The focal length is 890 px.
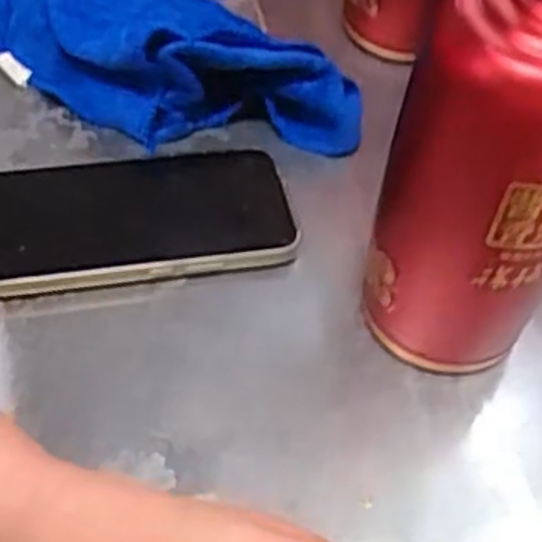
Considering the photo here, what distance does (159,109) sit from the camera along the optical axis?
18.72 inches

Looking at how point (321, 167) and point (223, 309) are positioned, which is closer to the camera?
point (223, 309)

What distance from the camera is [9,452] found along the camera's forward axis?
0.256 meters

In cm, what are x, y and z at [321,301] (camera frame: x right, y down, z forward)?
(2.4, 1.5, 42.9)

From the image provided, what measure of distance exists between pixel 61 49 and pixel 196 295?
16.5cm

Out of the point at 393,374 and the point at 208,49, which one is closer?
the point at 393,374

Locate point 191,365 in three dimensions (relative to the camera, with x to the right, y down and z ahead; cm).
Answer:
(-3.6, 4.4, 40.7)

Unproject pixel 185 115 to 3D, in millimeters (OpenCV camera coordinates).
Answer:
(-46, -83, 482)

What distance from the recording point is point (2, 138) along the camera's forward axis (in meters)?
0.477

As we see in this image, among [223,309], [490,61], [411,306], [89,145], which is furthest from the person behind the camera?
[89,145]

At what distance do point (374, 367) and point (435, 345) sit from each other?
3.2 centimetres

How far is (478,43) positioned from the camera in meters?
0.303

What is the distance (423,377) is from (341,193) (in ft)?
0.392

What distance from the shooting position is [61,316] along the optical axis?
0.420m

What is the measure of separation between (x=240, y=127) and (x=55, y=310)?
15.0 cm

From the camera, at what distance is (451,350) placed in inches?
15.52

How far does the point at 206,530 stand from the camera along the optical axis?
234 mm

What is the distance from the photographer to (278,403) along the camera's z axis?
15.78 inches

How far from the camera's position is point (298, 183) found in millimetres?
487

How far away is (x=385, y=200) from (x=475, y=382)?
0.104m

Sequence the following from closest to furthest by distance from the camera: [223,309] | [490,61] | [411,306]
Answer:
[490,61]
[411,306]
[223,309]

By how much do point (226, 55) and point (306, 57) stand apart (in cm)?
4.2

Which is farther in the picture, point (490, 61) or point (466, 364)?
point (466, 364)
